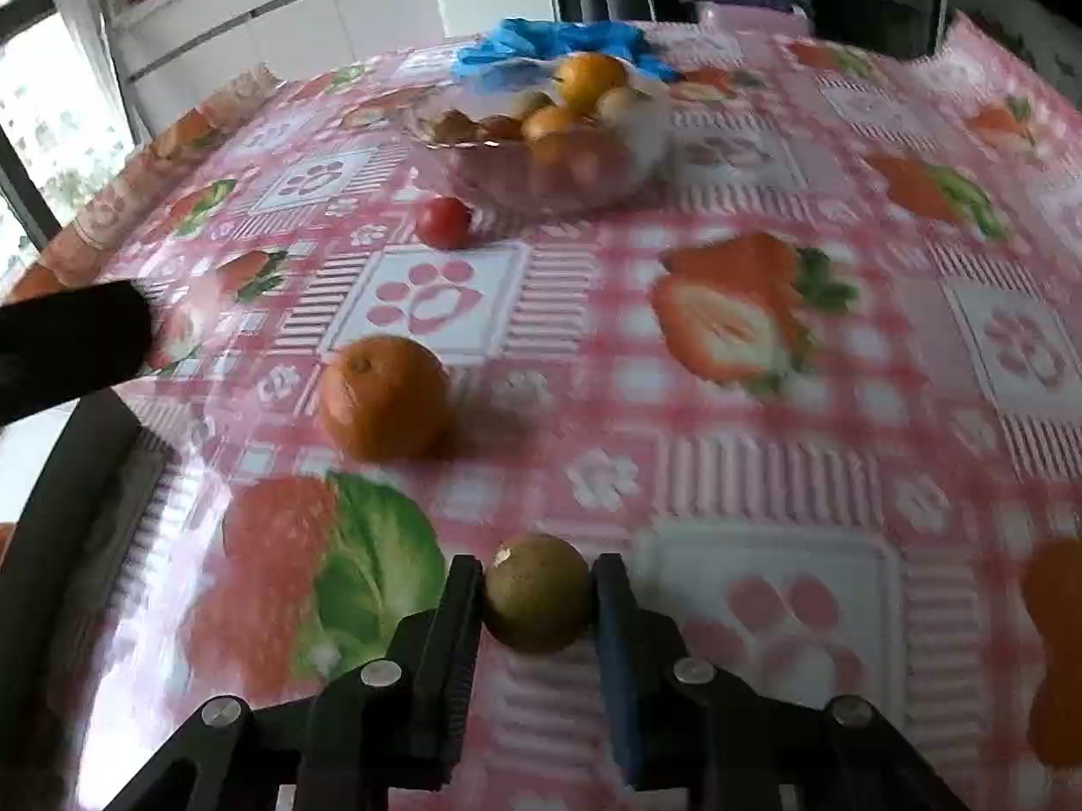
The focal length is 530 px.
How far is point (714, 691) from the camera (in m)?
0.069
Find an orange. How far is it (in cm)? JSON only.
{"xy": [384, 391], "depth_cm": 14.1}
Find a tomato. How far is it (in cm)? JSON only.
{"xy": [442, 223], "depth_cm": 20.9}
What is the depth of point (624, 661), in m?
0.079
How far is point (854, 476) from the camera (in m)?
0.133
